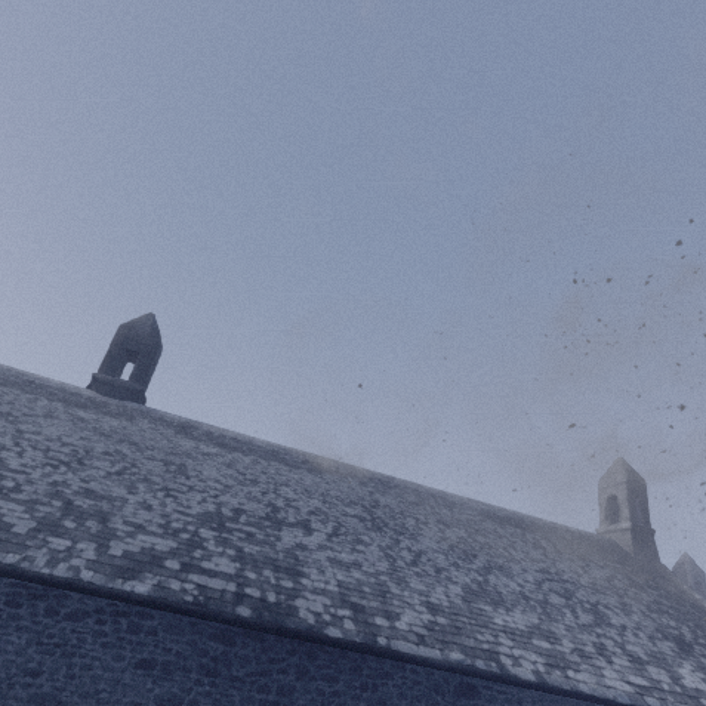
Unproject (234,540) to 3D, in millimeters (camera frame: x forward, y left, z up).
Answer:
(11523, 3056, -4890)

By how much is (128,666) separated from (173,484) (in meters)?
5.37

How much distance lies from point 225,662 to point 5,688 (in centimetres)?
389

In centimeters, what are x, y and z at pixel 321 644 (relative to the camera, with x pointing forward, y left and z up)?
(959, 69, -635)

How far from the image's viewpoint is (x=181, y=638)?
881 centimetres

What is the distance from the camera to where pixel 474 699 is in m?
10.1

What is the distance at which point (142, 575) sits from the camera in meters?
9.32

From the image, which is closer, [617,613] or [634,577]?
[617,613]

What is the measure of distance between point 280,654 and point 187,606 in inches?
87.6

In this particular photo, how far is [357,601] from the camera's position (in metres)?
11.0

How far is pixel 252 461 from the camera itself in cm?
1645

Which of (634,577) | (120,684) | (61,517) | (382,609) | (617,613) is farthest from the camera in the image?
(634,577)

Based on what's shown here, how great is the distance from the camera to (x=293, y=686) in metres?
9.07

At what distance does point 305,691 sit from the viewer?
910 cm

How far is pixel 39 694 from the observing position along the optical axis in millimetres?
7662

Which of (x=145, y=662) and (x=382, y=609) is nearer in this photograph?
(x=145, y=662)

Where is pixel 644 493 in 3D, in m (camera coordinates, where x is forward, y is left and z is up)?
(22.09, -13.34, -6.68)

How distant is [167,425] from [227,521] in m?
5.89

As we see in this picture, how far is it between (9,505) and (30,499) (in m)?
0.48

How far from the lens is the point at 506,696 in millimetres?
10414

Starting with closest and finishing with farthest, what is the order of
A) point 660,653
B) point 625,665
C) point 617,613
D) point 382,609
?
point 382,609, point 625,665, point 660,653, point 617,613

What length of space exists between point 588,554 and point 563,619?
599cm
